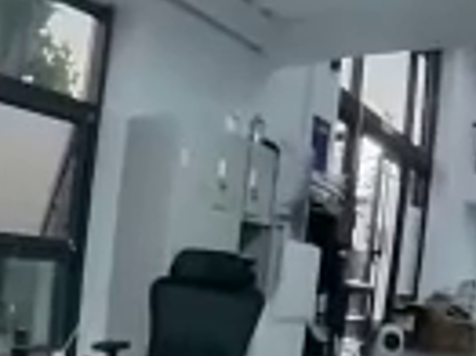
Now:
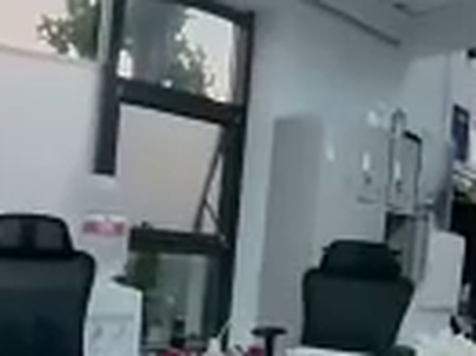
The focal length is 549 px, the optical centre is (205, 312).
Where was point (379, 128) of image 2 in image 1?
[236, 135]
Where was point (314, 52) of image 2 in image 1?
[173, 52]
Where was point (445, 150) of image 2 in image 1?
[303, 160]
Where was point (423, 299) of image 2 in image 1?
[276, 310]
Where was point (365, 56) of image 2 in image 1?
[225, 60]
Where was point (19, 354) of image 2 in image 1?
out of view
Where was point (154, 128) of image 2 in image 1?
[0, 124]
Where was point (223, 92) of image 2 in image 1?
[81, 90]
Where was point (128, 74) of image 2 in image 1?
out of view
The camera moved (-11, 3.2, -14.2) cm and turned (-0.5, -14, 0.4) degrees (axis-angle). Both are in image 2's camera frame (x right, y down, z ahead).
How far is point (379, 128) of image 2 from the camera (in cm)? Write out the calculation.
In image 1: (236, 135)
Lens distortion: too large to triangulate
Depth by eye ≈ 304.6 cm
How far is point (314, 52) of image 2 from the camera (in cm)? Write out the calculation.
In image 1: (173, 52)
Lens distortion: too large to triangulate
Depth by eye ≈ 323.1 cm
